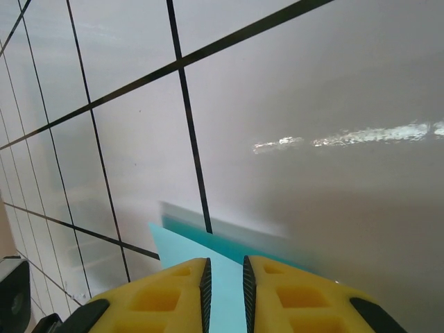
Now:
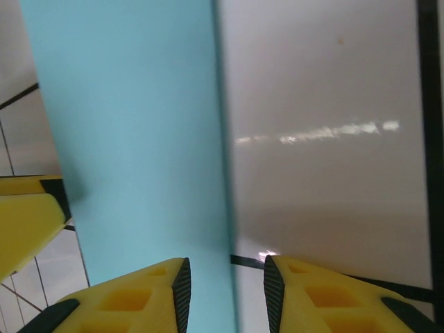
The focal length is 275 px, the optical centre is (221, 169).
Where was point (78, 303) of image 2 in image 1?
on the gripper
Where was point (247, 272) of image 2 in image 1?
out of view
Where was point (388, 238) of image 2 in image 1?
out of view
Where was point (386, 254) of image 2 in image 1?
out of view
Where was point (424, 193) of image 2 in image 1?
out of view
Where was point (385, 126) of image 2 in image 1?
out of view
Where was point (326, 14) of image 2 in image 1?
out of view
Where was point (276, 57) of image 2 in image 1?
out of view
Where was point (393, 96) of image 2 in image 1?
out of view
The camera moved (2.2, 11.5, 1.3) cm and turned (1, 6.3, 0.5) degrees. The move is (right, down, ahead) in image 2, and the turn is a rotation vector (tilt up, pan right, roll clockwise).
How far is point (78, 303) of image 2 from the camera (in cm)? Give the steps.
In image 1: it moves with the camera, so can't triangulate
Estimated depth ~ 6.2 cm
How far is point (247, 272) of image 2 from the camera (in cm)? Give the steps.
In image 1: out of view, so can't triangulate
Estimated depth ~ 10.7 cm
